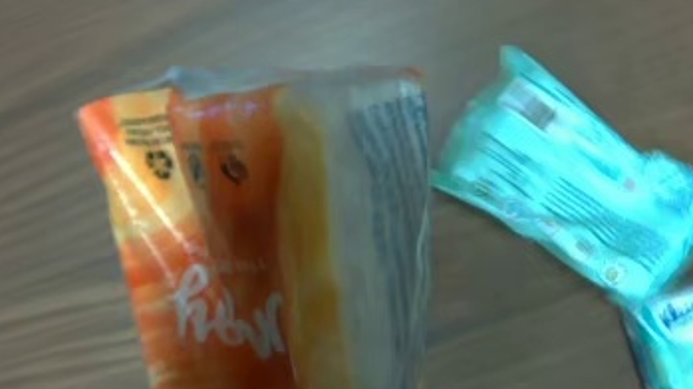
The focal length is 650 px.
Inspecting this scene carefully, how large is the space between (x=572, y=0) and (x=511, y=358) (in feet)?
0.600

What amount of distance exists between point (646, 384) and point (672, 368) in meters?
0.028

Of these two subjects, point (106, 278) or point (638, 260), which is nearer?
point (638, 260)

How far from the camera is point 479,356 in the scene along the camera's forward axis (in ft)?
1.080

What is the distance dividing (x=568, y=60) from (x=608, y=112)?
33 millimetres

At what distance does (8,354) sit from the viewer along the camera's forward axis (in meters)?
0.336

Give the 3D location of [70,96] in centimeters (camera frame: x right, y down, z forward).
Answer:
(-14.0, -4.9, 33.1)

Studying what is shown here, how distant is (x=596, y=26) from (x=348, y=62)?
12.5 centimetres

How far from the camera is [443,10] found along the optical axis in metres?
0.324

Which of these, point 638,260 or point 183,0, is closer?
point 638,260

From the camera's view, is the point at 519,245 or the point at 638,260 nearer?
the point at 638,260

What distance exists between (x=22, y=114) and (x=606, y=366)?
1.072ft

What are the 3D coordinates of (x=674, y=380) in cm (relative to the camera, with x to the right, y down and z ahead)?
(15.7, 8.9, 30.1)

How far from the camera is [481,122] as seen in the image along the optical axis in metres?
0.308

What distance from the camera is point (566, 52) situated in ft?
1.059

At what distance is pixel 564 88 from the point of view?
1.000 feet

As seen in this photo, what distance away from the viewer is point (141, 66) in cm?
32.9

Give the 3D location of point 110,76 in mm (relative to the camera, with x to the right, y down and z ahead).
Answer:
(-119, -59, 330)

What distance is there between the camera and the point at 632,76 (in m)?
0.322

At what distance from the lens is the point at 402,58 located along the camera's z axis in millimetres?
325
